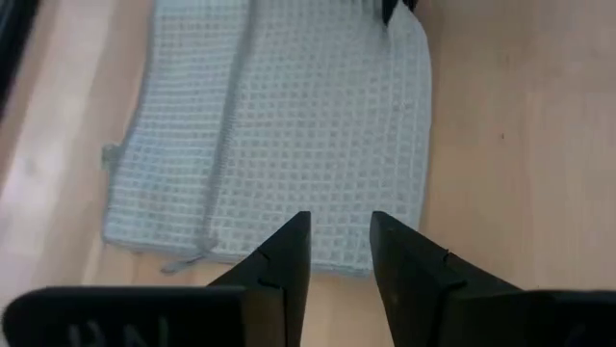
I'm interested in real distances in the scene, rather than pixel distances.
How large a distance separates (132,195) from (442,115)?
0.735 feet

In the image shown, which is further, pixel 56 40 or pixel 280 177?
pixel 56 40

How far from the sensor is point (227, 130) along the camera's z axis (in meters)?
0.22

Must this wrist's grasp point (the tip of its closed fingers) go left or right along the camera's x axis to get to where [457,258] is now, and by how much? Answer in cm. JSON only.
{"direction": "right", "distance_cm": 2.4}

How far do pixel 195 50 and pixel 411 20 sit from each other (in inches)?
6.42

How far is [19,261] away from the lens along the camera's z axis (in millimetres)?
247

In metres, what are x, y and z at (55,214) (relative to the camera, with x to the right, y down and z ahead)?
(-0.206, 0.031, 0.248)

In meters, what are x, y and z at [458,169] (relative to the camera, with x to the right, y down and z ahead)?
(0.085, -0.004, 0.178)

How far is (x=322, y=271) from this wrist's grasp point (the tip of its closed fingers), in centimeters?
8.5

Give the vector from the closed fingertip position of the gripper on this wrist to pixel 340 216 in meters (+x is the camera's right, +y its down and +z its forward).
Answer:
(0.008, 0.005, 0.080)

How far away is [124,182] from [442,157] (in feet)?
0.74

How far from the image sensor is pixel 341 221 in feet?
0.62

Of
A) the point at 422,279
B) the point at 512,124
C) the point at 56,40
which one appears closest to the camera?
the point at 422,279

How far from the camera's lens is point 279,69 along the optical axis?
0.731 ft

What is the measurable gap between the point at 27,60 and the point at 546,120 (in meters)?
0.43

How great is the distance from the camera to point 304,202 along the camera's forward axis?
7.76 inches

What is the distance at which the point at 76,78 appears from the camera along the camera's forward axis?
27.5 cm

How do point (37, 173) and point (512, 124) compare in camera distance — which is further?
point (37, 173)

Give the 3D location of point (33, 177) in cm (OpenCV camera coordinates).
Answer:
(-23.7, 0.1, 26.3)

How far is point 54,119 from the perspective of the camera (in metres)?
0.27

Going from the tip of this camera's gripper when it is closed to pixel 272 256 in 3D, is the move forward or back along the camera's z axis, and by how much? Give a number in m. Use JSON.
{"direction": "back", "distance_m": 0.038}

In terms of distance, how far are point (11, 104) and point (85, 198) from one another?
0.14 m

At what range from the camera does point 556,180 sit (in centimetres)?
16.4

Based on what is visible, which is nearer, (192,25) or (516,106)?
(516,106)

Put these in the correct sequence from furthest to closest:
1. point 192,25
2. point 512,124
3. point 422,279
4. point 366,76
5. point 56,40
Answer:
point 56,40, point 192,25, point 366,76, point 512,124, point 422,279

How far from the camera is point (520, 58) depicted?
0.18m

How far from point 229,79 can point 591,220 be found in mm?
236
